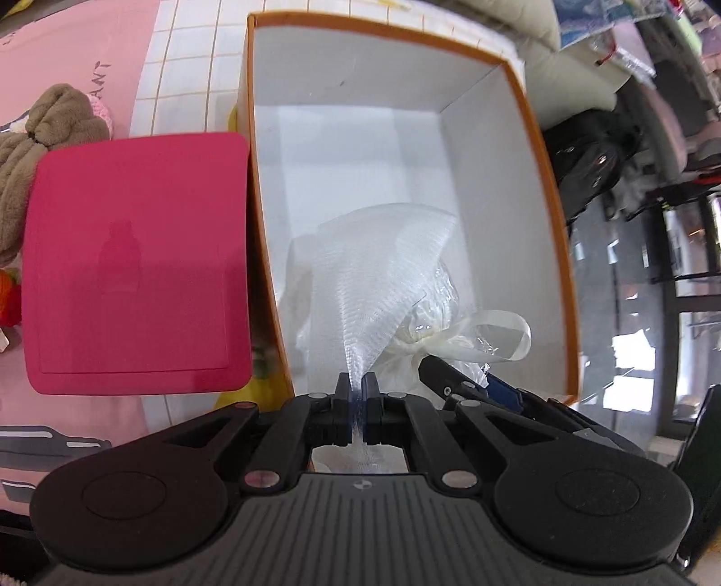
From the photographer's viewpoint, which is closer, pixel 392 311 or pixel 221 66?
pixel 392 311

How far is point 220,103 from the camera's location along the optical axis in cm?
22.6

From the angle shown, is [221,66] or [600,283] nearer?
[221,66]

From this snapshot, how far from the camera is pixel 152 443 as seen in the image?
0.206 ft

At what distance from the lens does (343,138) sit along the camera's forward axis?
0.864 ft

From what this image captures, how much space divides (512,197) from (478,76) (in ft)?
0.38

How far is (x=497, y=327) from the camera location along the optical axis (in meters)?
0.18

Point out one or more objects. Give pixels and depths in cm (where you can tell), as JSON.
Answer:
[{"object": "red lid", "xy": [134, 262], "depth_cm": 10.5}, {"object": "white foam mesh sheet", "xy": [383, 271]}, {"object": "orange-rimmed box", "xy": [531, 135], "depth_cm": 23.9}, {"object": "brown plush toy", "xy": [44, 126]}]

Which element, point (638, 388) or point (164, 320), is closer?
point (164, 320)

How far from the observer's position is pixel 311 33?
0.526 feet

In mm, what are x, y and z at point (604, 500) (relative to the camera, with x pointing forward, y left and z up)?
(44, -46, -38)

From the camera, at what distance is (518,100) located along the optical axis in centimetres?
23.7

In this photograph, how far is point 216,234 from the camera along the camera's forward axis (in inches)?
4.64

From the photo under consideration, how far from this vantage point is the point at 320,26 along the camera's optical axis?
0.16 metres

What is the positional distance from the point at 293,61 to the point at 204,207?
5.90 inches

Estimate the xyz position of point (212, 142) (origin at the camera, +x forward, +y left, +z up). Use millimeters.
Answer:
(116, 61, 65)

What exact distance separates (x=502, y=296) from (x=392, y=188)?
0.491ft

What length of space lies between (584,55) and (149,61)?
2.649 ft
